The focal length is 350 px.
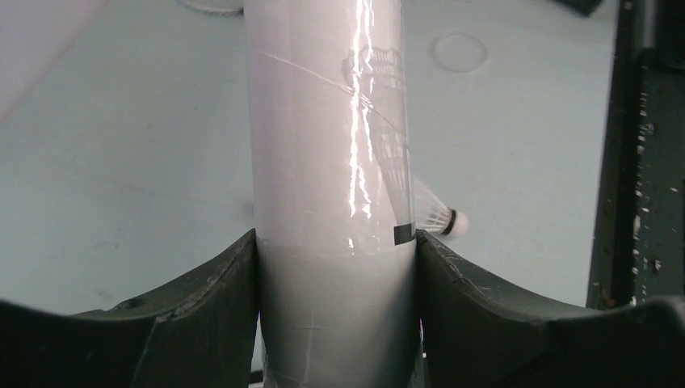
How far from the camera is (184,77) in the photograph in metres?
0.46

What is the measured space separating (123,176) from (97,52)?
221mm

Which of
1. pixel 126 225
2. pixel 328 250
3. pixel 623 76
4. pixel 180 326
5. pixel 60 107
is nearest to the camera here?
pixel 180 326

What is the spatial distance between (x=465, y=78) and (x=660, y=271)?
273 millimetres

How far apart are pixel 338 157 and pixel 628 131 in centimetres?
41.2

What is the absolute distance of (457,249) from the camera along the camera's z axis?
335 mm

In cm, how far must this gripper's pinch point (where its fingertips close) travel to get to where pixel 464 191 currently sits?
24.4

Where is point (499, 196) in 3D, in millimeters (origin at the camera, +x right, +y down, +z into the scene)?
(158, 1, 352)

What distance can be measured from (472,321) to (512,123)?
1.185 feet

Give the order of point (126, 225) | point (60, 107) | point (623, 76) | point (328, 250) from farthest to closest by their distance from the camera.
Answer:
point (60, 107), point (623, 76), point (126, 225), point (328, 250)

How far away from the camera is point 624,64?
16.09 inches

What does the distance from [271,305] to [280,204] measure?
3.5 cm

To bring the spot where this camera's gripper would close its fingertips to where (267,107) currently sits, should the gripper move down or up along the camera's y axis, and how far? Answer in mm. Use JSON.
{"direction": "up", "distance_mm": 46}

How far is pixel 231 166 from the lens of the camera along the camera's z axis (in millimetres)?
394

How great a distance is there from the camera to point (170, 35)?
1.604ft

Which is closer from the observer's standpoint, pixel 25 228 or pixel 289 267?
pixel 289 267

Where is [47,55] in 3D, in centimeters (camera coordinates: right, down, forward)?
(-40.9, -19.3, 47.4)

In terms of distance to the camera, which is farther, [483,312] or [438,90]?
[438,90]

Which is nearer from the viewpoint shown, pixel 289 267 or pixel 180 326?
pixel 180 326

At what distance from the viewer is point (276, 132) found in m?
0.11

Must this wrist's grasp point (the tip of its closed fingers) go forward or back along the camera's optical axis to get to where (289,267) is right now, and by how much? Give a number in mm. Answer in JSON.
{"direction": "back", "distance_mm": 39}

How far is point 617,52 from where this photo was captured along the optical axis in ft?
1.36

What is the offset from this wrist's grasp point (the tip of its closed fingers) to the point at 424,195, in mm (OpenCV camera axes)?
(83, -18, 201)

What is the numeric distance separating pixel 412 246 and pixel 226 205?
294 millimetres

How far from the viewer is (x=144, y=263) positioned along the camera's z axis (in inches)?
14.01

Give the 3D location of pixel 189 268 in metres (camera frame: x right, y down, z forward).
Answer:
(-0.157, 0.074, 0.350)

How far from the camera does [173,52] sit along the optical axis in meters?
0.47
